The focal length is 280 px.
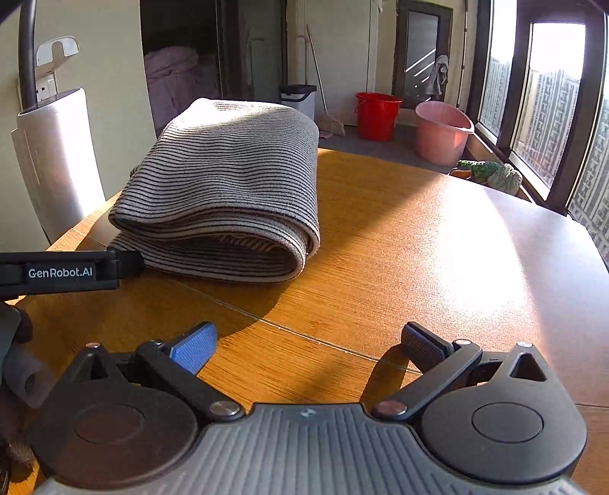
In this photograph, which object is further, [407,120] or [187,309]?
[407,120]

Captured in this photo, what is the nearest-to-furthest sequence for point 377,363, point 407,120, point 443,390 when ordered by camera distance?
point 443,390, point 377,363, point 407,120

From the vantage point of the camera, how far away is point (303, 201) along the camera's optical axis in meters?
0.17

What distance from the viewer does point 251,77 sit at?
174.1 centimetres

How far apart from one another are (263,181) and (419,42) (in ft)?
7.64

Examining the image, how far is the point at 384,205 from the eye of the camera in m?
0.25

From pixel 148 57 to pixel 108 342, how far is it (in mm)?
1807

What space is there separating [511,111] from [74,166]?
1.93 metres

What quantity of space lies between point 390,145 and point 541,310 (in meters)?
1.93

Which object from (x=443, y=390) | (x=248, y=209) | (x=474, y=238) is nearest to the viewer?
(x=443, y=390)

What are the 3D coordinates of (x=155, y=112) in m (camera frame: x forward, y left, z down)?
(1.419, 0.968, -0.911)

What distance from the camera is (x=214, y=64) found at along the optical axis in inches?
68.21

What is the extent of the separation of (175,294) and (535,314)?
0.840 feet

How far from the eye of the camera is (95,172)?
30.3 centimetres

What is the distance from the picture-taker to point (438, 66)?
166.0cm

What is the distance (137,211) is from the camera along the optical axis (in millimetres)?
170

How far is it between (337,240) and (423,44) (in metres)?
2.33

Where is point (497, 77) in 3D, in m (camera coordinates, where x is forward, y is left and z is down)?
(1.360, -1.345, -1.270)

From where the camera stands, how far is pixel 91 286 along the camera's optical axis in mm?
125

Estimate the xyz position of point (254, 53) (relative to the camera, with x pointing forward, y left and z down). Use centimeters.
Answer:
(165.3, 39.3, -148.5)

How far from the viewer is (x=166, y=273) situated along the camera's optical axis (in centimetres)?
18.6

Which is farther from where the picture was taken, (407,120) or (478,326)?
(407,120)

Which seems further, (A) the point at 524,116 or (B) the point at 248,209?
(A) the point at 524,116
